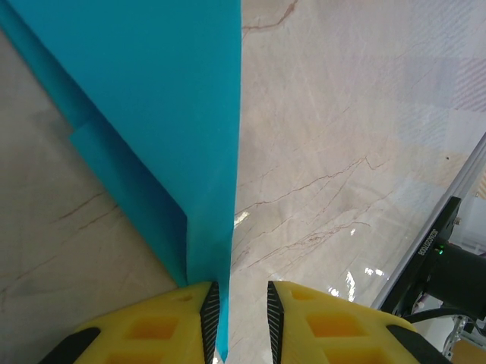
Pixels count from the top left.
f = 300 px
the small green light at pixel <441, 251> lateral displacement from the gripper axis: 22 cm right
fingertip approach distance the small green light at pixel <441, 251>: 19 cm
